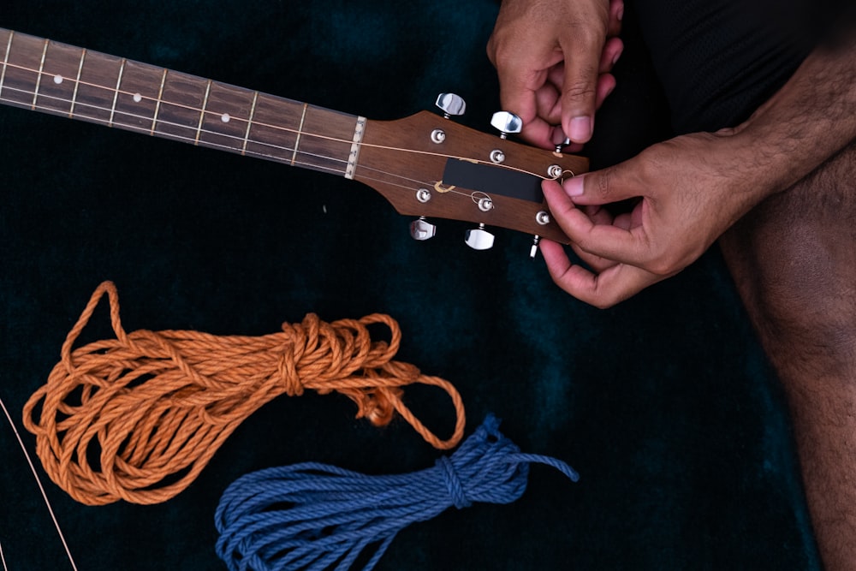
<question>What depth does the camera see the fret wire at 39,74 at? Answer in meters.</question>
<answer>~0.801 m</answer>
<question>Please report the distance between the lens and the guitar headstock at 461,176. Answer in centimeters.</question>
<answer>~81.5 cm</answer>
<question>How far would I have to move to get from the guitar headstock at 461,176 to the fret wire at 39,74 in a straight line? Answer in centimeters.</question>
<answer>~29.7 cm</answer>
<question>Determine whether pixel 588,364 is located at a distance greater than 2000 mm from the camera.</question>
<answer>nope</answer>
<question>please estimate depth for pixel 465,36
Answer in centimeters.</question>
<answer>~98.0 cm</answer>
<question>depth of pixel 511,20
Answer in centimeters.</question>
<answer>~86.0 cm</answer>
